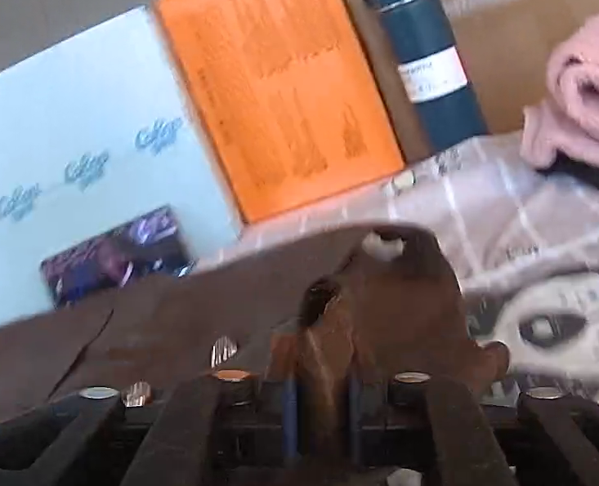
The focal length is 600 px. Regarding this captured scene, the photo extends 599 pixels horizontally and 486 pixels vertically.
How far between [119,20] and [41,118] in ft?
0.426

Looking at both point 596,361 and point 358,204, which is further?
point 358,204

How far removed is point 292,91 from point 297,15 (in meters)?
0.082

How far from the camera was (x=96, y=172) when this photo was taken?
60.4cm

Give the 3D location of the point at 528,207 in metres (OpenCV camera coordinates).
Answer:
(0.155, -0.023, 0.395)

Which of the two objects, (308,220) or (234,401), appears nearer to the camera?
(234,401)

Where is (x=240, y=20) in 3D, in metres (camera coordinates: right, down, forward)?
(-0.064, -0.235, 0.618)

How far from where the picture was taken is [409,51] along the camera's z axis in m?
0.540

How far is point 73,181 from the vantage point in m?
0.602

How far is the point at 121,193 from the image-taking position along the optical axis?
0.613m

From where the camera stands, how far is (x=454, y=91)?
54.6 cm

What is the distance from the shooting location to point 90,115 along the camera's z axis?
23.24 inches

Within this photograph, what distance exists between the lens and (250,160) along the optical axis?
670mm

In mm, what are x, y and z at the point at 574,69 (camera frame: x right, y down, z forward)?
(175, -109, 349)

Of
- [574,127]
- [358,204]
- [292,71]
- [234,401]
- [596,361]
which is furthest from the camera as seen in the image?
[292,71]

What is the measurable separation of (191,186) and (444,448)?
1.888ft

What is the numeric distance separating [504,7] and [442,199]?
0.869 ft

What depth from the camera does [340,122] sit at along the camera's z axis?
0.640m

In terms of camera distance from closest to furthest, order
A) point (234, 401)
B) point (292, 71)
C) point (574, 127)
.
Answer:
point (234, 401) → point (574, 127) → point (292, 71)

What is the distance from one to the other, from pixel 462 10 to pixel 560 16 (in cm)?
10.4

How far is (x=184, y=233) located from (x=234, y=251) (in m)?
0.067

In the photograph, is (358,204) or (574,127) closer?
(574,127)

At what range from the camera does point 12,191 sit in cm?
59.2
